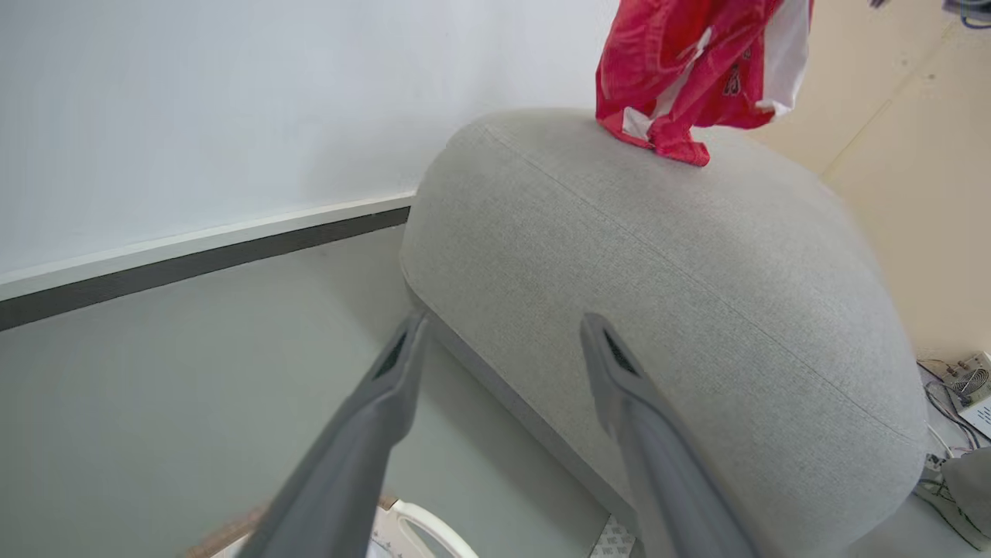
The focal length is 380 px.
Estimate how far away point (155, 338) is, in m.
0.43
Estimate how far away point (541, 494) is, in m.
0.48
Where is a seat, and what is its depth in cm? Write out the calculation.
Location: (659, 256)
Edge pixels: (484, 117), (888, 517)
Size in pixels = √((888 − 484)² + (517 − 117)²) = 569 px
Real size ≈ 50.9 cm
Depth = focal length × real size ÷ size in pixels = 380 × 50.9 ÷ 569 = 34.0 cm
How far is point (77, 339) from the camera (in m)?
0.40
